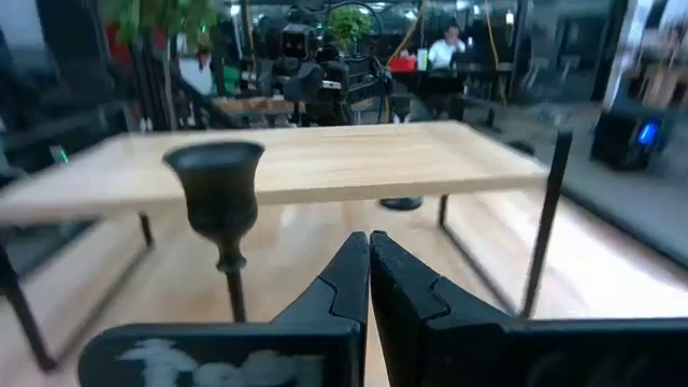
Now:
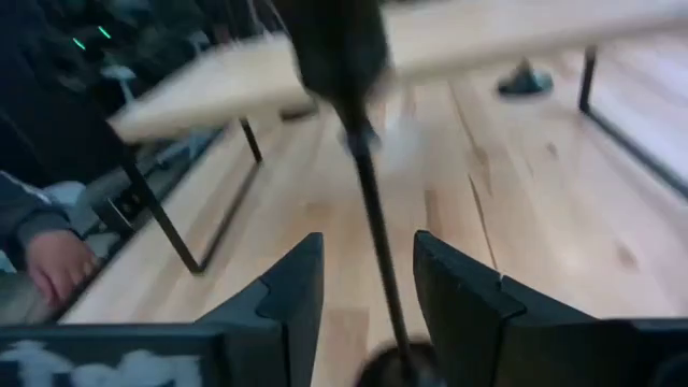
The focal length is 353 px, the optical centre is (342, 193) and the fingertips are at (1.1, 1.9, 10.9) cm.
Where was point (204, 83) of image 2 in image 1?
[105, 168]
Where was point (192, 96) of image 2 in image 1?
[90, 181]
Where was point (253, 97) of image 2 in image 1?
[155, 193]
